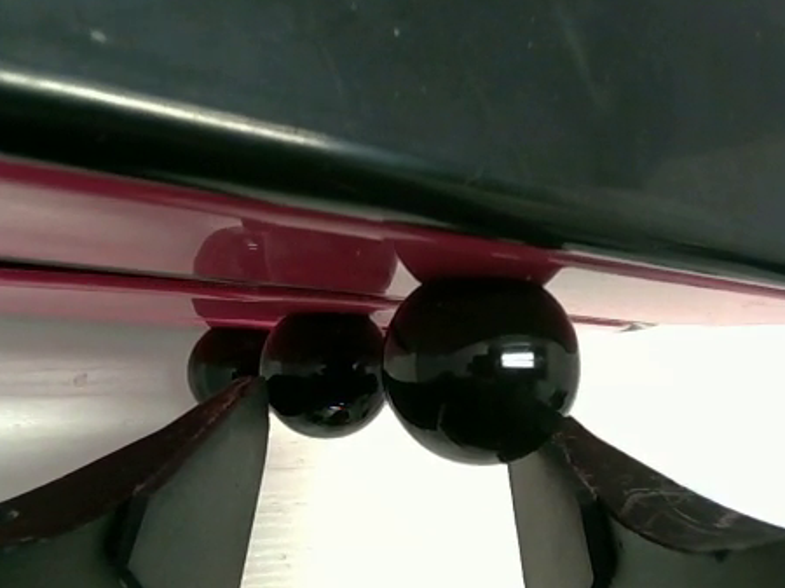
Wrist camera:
> will need to grip the small black knob near 482,365, how wide is it
Answer in meters.
approx. 0.030 m
> Depth of the small black knob near 482,365 from the viewer (meters)?
approx. 0.098 m
